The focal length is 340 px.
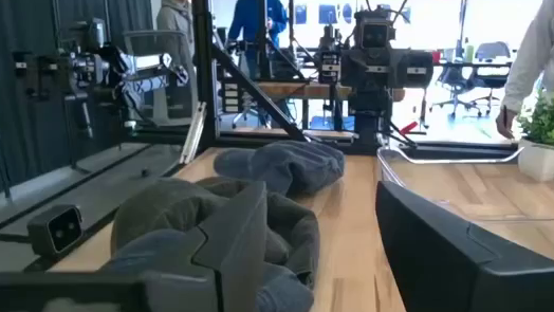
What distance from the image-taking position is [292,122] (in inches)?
30.64

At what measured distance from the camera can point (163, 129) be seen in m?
0.87

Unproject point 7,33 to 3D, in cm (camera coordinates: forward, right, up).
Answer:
(243.7, -186.7, 85.4)

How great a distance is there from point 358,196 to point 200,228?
0.51m

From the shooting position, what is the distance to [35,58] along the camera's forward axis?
0.74 metres

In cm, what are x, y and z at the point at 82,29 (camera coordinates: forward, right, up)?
(77.8, -43.4, 28.5)

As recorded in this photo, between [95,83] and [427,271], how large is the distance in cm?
87.8

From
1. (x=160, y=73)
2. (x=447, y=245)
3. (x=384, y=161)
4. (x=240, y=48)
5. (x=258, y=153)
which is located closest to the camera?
(x=447, y=245)

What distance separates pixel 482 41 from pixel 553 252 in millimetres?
3781

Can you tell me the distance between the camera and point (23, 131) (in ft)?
8.37

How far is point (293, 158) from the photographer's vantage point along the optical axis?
0.55 metres

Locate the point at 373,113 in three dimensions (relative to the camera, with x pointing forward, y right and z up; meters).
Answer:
(0.724, 0.207, 0.091)

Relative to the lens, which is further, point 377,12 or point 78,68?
point 78,68

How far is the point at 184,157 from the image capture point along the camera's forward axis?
73.0 centimetres

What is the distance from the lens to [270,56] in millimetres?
1969

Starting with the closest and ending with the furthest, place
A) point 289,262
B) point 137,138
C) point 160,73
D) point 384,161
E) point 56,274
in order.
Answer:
1. point 56,274
2. point 289,262
3. point 384,161
4. point 137,138
5. point 160,73

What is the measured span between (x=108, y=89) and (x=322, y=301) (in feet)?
2.46

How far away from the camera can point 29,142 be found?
259.5 cm

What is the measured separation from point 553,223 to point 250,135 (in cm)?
59.9

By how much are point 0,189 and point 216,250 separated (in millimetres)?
3000

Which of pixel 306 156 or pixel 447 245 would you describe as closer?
pixel 447 245

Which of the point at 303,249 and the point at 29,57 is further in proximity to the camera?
the point at 29,57

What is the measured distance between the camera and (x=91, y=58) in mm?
784
